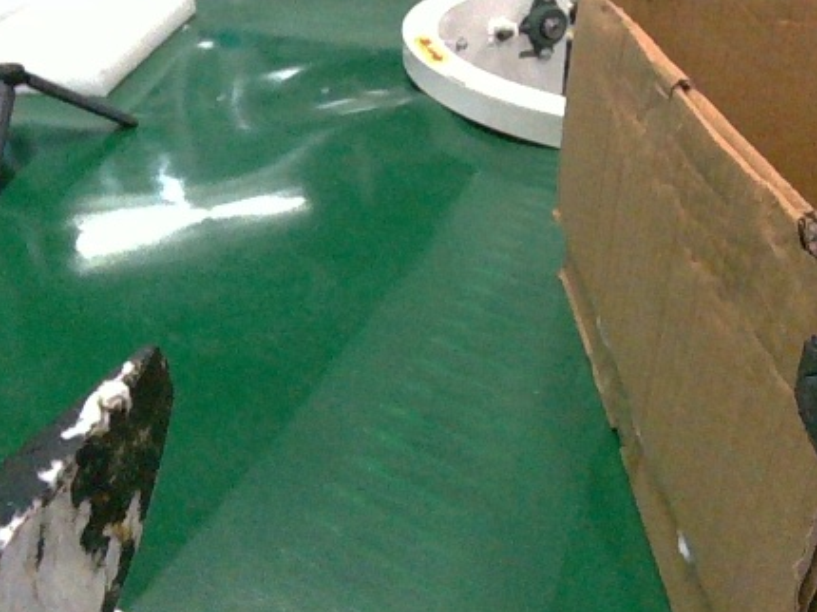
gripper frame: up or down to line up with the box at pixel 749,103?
down
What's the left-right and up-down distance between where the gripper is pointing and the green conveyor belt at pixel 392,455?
left by 25 millimetres; down by 239 millimetres
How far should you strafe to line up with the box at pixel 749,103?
right by 187 millimetres
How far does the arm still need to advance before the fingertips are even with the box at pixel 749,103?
350 millimetres
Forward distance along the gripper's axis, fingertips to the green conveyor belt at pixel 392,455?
193 millimetres
